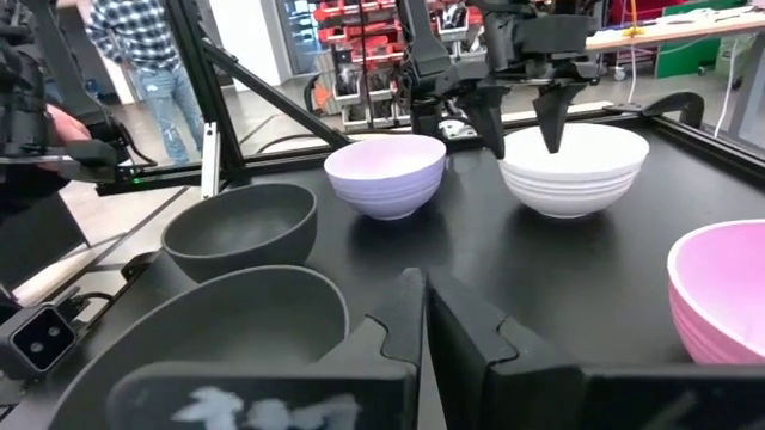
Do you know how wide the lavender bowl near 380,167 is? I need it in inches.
About 5.1 in, judging by the image.

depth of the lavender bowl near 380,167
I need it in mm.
538 mm or so.

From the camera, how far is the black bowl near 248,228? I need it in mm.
Close to 439 mm.

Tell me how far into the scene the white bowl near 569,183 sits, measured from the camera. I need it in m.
Looks like 0.372 m.

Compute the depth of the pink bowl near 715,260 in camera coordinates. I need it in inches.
It's roughly 10.1 in from the lens.

